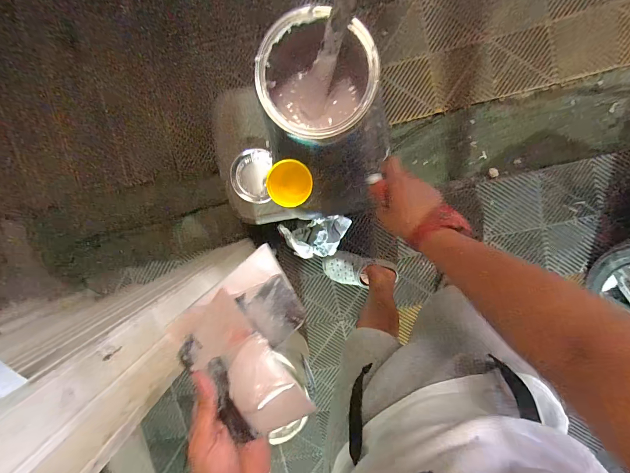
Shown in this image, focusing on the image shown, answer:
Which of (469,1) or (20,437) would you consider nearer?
(20,437)

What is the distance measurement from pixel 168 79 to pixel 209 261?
680 millimetres

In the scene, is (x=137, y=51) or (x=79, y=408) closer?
(x=79, y=408)

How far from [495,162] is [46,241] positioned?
1.697 m

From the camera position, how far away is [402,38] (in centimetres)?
115.9

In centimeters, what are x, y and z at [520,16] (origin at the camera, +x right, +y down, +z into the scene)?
(69.1, -74.0, 110.4)

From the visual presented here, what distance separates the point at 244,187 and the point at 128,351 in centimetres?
58.8

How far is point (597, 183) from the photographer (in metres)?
1.163

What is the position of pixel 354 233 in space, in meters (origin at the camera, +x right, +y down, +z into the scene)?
(0.149, -0.012, 1.243)

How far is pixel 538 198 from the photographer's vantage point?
118.8 centimetres

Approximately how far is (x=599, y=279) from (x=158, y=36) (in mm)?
1780

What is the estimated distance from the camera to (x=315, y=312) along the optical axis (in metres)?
1.342

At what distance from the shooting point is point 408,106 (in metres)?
1.189

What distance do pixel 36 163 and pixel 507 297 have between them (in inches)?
59.74

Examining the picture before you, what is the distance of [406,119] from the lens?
3.933 ft

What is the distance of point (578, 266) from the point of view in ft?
4.007

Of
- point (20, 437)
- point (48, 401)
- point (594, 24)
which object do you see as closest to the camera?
point (20, 437)

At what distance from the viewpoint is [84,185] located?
123.9 cm

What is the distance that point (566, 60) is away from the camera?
111.8 cm

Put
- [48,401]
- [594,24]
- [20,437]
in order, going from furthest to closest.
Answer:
[594,24], [48,401], [20,437]

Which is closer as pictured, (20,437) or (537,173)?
(20,437)

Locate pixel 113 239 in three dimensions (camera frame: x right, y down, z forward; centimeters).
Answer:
(-82.8, 1.3, 134.7)

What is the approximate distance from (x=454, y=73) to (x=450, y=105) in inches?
4.22
